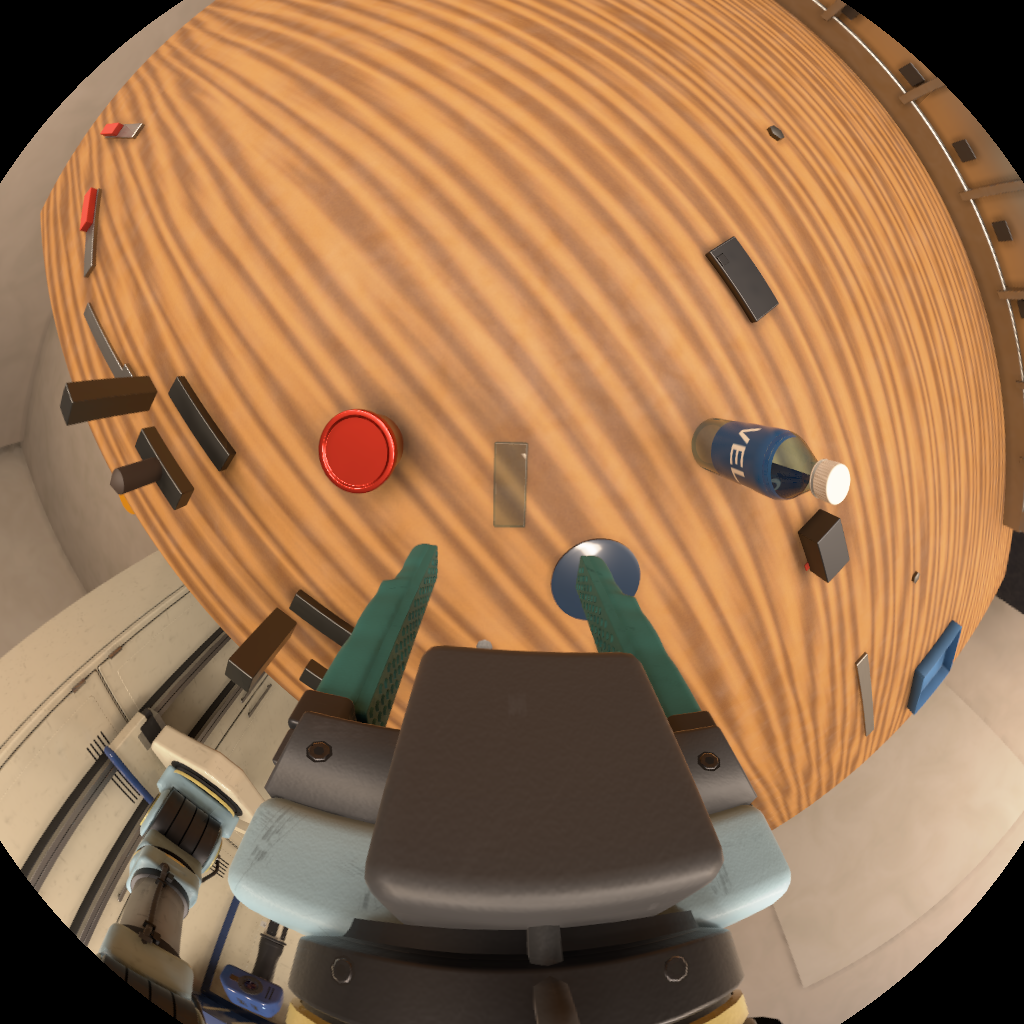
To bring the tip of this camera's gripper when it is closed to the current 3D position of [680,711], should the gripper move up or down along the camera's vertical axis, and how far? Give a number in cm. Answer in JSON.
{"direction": "down", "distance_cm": 2.3}

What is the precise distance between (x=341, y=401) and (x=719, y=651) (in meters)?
0.558

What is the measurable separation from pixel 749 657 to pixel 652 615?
0.209m

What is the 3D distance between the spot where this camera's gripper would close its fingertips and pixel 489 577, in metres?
0.224

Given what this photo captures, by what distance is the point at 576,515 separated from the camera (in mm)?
365

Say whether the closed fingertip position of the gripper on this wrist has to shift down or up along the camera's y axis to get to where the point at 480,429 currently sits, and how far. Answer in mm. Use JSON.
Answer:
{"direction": "up", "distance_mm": 103}

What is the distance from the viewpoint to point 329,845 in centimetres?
3.0

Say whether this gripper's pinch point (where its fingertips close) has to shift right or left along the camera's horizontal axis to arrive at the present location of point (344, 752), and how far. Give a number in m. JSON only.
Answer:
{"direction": "left", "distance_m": 0.026}

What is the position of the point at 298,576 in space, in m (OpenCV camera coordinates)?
(-0.256, 0.077, 0.385)

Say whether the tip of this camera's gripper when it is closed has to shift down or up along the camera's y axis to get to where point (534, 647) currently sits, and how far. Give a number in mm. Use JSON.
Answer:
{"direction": "down", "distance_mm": 135}

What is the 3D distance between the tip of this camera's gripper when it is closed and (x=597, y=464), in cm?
21.4

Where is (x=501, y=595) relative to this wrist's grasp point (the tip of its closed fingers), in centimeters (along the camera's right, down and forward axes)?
(-1.0, 6.6, 22.5)

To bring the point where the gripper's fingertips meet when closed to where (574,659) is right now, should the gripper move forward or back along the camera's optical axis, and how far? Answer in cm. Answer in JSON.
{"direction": "back", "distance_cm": 12.0}

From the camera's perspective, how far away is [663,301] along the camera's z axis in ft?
0.983

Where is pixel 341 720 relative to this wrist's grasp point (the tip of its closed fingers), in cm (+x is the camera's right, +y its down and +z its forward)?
(-2.9, 1.2, -11.3)

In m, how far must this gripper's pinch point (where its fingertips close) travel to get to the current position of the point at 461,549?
0.214

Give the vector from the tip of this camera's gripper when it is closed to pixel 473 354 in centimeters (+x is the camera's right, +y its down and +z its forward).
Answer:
(-3.4, -17.1, 15.0)

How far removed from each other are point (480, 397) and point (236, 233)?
380 mm

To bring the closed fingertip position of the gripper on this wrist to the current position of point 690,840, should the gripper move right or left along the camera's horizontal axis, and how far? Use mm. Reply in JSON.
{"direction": "right", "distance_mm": 17}

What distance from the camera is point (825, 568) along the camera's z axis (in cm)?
34.7
